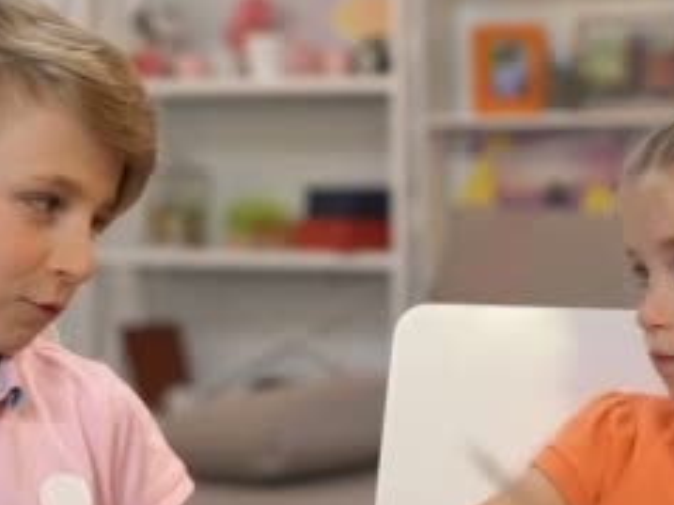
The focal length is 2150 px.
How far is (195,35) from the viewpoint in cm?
546

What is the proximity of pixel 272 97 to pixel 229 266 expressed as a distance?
439 millimetres

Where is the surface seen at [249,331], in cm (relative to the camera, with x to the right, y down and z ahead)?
(-22, 20, 539)

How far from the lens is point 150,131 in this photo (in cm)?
147

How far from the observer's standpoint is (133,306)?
5.47 meters

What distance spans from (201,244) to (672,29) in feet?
4.22

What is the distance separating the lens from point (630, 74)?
4916 mm

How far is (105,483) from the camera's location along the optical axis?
1467 mm

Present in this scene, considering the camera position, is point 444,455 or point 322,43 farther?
point 322,43

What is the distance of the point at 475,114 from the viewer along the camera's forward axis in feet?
16.5

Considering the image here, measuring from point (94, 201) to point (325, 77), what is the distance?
11.9ft

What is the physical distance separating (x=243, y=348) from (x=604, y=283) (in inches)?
70.8

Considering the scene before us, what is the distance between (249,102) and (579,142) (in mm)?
882

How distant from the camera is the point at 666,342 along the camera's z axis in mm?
1439

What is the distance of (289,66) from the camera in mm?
5174

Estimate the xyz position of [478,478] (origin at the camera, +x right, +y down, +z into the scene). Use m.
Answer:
(0.09, 0.15, 1.41)

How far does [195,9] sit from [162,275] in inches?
26.8

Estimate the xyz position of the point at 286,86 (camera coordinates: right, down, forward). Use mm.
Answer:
(-121, -395, 5100)

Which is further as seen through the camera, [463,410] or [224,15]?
[224,15]

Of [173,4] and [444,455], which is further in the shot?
[173,4]

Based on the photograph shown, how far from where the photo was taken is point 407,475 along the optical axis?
1428 millimetres
